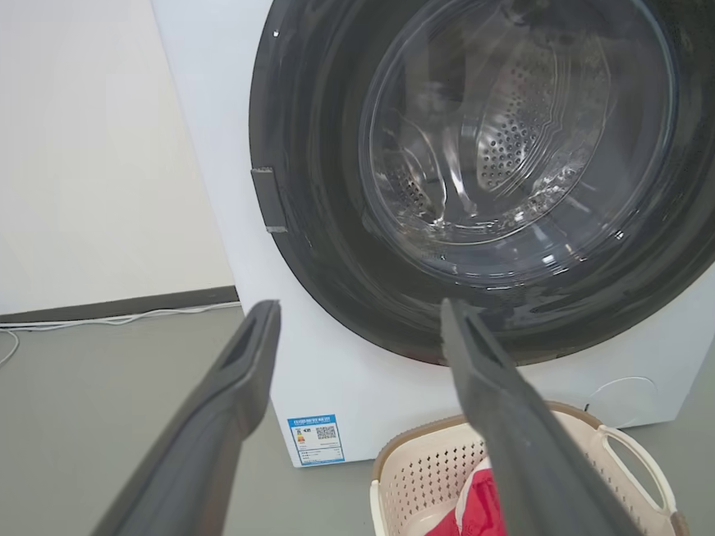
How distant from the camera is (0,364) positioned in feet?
3.25

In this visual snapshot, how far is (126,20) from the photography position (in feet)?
2.67

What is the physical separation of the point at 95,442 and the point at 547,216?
87.0cm

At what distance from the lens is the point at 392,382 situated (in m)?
0.56

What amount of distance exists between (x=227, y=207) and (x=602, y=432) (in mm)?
537

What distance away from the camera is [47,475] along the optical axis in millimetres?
699

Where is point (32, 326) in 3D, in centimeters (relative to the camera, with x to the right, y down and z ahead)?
(-91.8, 16.4, 113.0)

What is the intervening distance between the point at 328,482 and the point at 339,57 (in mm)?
602

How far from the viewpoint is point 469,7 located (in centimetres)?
35.1

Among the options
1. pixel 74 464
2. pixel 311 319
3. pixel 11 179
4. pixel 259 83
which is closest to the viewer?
pixel 259 83

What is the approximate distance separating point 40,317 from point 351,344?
3.611 ft

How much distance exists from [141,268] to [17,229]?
1.024ft

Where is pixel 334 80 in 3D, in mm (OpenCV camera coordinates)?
(-21, -168, 365)

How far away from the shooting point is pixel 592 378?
1.871 ft

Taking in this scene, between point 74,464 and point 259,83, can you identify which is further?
point 74,464

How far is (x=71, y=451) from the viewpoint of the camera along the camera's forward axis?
74.1 cm

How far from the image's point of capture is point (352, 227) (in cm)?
43.7

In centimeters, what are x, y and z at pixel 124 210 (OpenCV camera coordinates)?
(-58.6, -14.5, 102.5)

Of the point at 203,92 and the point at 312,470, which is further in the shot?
the point at 312,470

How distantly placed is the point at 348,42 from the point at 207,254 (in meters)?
0.85

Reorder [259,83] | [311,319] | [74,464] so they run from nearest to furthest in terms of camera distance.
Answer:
[259,83], [311,319], [74,464]

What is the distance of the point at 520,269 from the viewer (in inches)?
18.61
